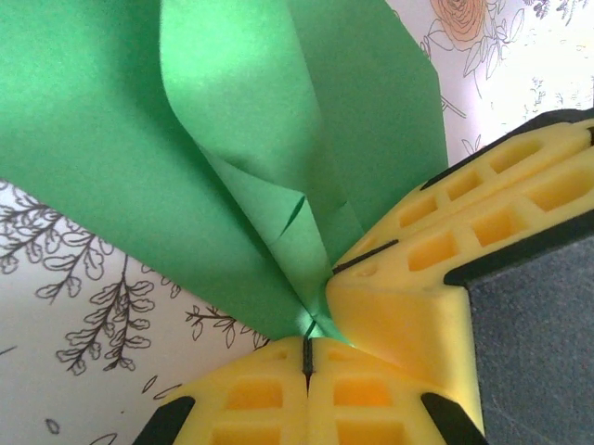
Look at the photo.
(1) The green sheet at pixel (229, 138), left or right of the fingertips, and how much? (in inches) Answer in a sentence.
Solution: Taken left-right from the claw, the green sheet at pixel (229, 138) is located 0.6 inches to the left.
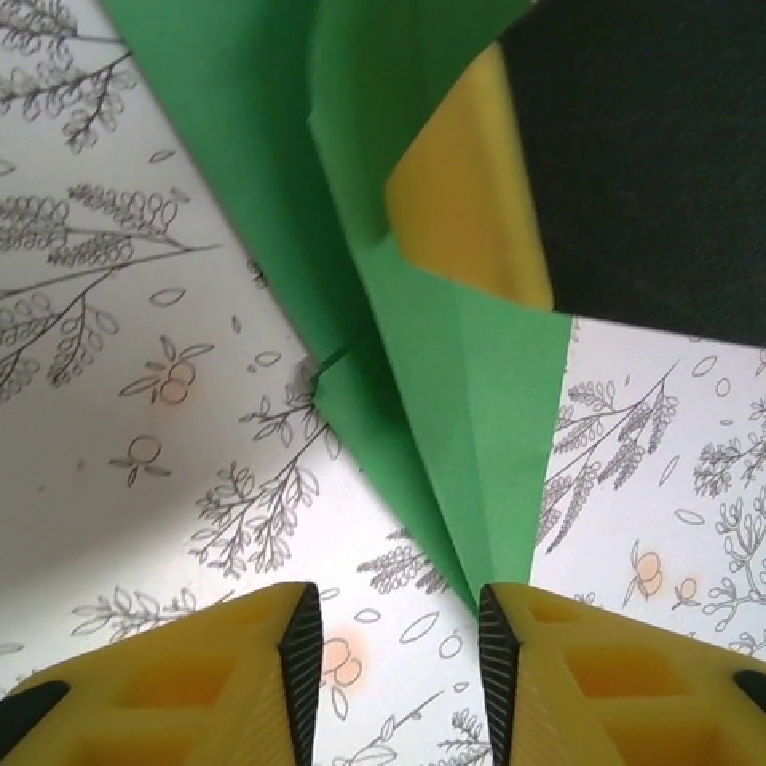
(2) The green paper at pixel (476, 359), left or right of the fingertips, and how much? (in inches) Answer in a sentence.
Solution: Taken left-right from the claw, the green paper at pixel (476, 359) is located 0.7 inches to the right.
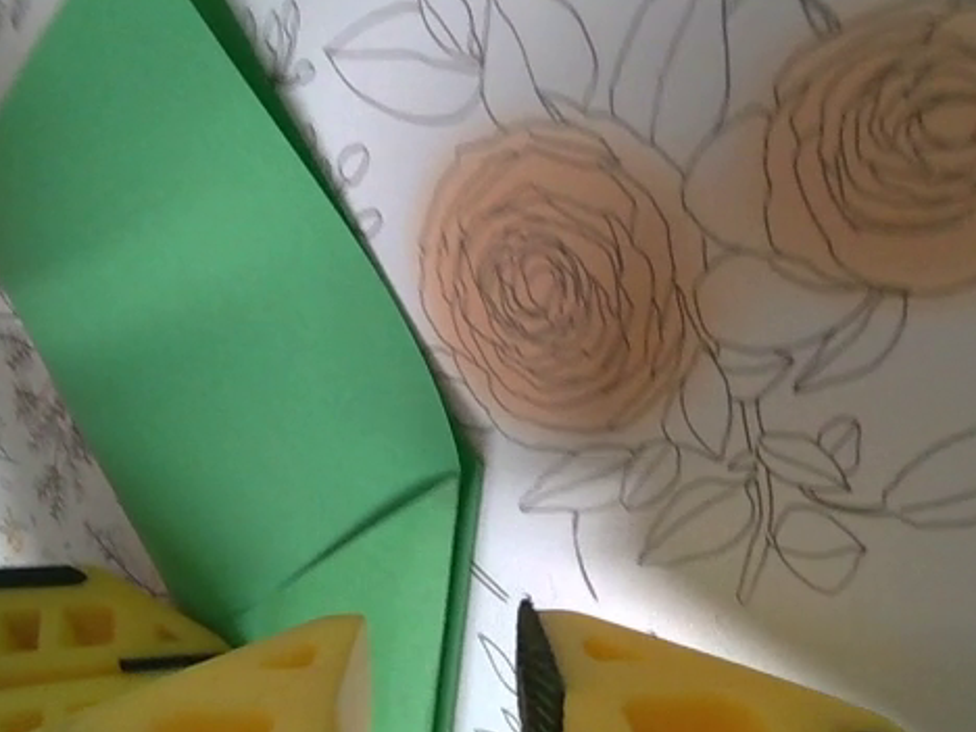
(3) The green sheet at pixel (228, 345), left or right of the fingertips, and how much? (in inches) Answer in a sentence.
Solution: Taken left-right from the claw, the green sheet at pixel (228, 345) is located 1.5 inches to the left.
